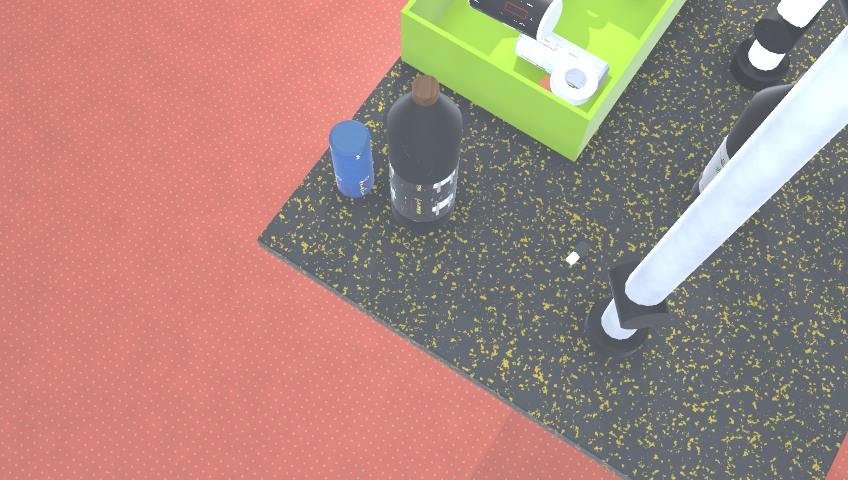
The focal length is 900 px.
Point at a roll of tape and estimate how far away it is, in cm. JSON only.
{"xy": [577, 70], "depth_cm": 126.8}
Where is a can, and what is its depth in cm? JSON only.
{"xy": [352, 158], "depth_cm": 115.1}
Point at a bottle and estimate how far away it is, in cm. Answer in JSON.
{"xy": [424, 156], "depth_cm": 103.3}
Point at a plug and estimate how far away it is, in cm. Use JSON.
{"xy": [578, 252], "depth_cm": 122.4}
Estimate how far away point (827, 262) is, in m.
1.238
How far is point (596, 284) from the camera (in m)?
1.223
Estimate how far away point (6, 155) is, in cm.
212.6
